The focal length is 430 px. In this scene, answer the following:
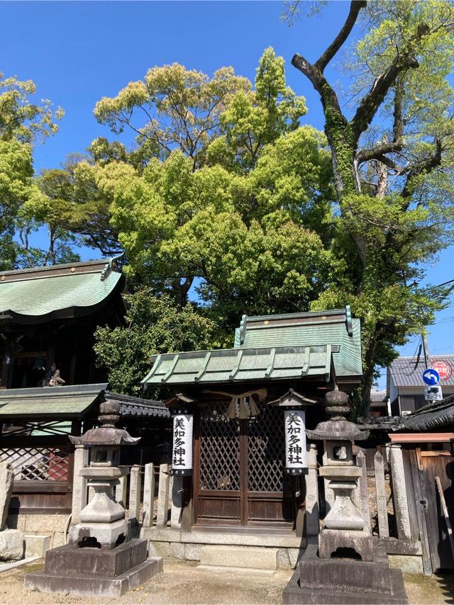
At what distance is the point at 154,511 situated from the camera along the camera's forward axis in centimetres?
1038

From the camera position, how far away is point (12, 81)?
26.6 m

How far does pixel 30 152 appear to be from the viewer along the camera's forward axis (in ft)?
83.6

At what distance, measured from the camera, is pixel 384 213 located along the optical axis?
16859mm

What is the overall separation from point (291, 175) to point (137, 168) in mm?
12609

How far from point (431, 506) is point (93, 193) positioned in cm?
2520

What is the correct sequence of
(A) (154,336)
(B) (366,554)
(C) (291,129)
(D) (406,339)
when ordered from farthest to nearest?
(C) (291,129)
(D) (406,339)
(A) (154,336)
(B) (366,554)

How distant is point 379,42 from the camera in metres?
19.4

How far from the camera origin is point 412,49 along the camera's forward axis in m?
18.7

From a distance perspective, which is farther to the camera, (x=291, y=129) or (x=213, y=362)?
(x=291, y=129)

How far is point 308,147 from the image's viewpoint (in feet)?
71.3

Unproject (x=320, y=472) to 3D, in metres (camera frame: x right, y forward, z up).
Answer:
(1.39, 6.46, -2.54)

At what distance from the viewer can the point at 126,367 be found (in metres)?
15.7

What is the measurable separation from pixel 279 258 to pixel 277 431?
11344mm

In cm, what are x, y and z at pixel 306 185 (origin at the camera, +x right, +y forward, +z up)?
(397, 2175, 589)

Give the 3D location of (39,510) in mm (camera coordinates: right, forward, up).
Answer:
(-4224, 9766, -4687)

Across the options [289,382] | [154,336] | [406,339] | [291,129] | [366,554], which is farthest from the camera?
[291,129]

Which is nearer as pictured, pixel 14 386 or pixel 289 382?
pixel 289 382

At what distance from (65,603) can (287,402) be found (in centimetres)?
475

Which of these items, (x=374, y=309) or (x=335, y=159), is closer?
(x=374, y=309)

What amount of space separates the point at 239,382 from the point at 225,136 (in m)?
19.8

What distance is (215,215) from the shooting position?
814 inches

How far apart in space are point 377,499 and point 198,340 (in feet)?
35.1
